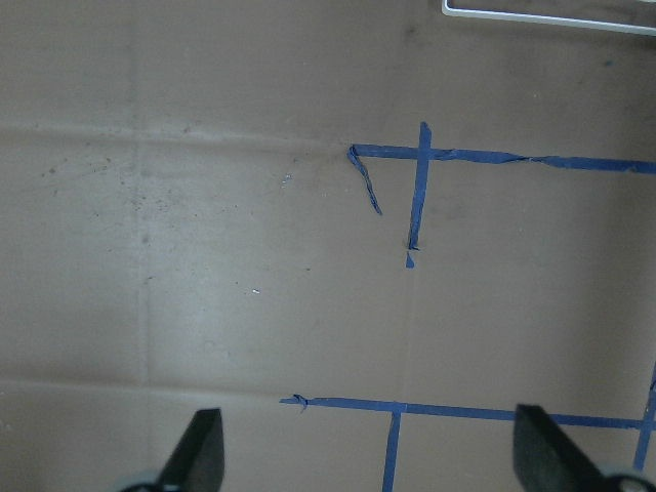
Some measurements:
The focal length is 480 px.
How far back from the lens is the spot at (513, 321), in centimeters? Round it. approximately 44 cm
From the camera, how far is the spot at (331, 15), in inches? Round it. approximately 16 in
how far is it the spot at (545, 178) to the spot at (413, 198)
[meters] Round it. approximately 0.11 m
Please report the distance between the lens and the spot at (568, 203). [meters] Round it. approximately 0.42 m
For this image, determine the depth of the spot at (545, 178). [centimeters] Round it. approximately 41 cm
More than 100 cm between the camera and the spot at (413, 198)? no
